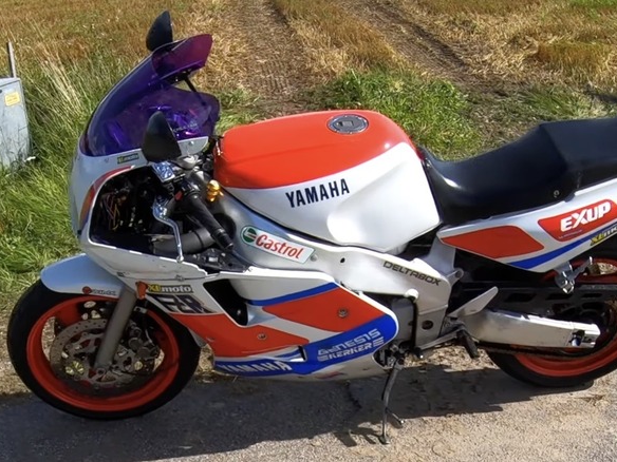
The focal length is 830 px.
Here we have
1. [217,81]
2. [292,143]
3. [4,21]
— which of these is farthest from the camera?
[4,21]

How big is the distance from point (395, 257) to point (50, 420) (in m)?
1.66

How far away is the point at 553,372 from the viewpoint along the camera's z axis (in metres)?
3.56

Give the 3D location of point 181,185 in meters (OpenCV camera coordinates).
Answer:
(-0.45, -0.16, 2.93)

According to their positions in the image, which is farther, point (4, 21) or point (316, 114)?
point (4, 21)

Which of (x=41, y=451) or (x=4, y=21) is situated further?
(x=4, y=21)

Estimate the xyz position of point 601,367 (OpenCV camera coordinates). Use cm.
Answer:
(127, 59, 355)

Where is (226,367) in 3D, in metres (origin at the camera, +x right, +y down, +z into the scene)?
(-0.32, 0.54, 3.28)

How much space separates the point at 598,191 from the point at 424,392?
116 centimetres

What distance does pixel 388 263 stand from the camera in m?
3.06

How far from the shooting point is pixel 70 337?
11.0ft

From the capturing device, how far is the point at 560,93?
7.83 meters

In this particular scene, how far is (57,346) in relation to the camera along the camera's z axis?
11.1 feet

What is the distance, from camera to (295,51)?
35.0 ft

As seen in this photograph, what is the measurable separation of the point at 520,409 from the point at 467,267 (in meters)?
0.70

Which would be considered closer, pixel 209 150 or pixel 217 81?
pixel 209 150

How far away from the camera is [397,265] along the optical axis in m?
3.07

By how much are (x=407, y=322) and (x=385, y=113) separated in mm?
4228

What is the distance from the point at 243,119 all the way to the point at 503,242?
4.49 meters

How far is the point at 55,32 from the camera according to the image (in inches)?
557

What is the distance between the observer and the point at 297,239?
9.76 ft

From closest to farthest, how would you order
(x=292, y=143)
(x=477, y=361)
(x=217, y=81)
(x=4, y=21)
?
(x=292, y=143)
(x=477, y=361)
(x=217, y=81)
(x=4, y=21)

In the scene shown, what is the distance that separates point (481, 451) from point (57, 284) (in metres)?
1.77
